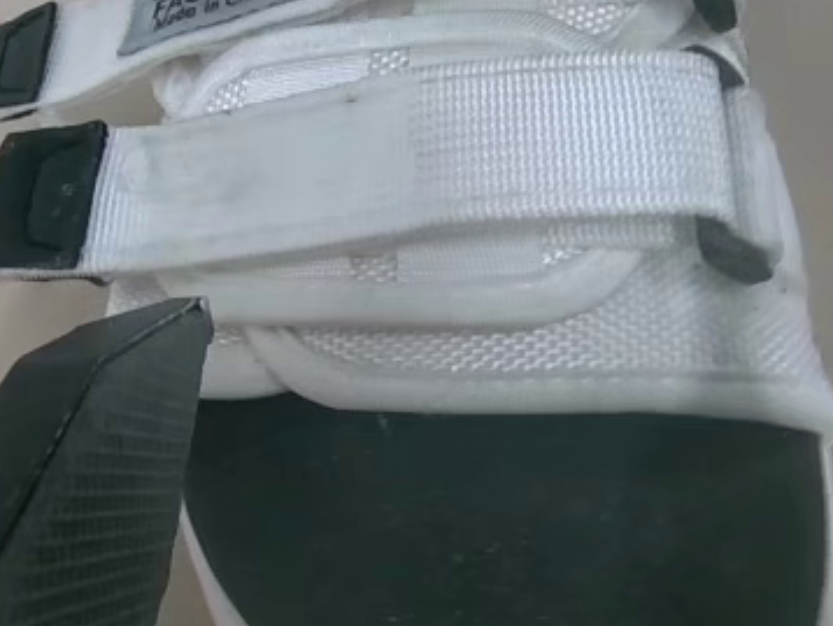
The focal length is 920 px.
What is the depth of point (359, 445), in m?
0.12
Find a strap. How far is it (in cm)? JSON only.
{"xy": [587, 136], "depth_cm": 10.8}
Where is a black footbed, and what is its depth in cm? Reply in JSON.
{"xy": [531, 596], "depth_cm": 10.4}
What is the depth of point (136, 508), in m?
0.08
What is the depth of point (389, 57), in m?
0.13
